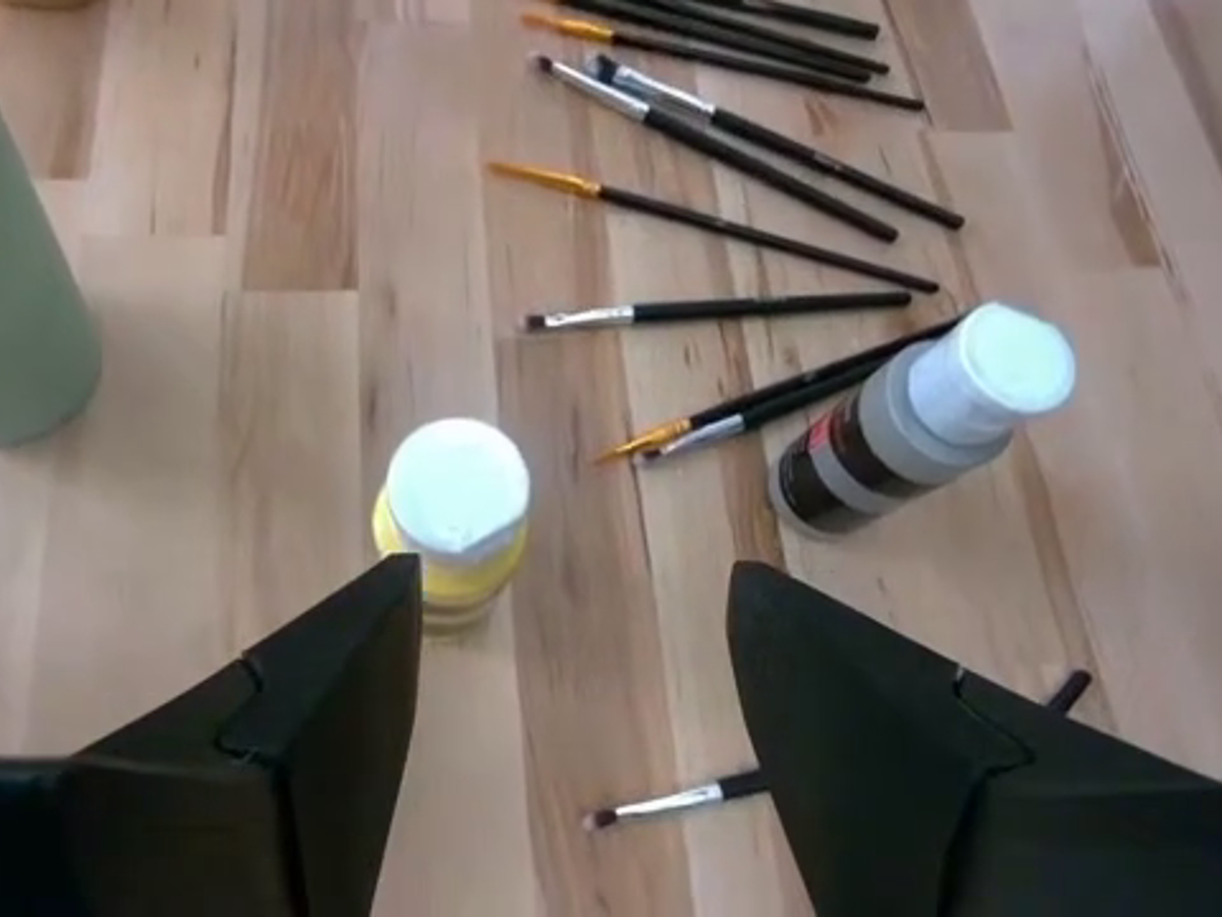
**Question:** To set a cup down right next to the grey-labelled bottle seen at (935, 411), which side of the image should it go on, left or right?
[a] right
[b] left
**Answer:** [a]

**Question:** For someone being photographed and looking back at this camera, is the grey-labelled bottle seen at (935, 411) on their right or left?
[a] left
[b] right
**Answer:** [a]

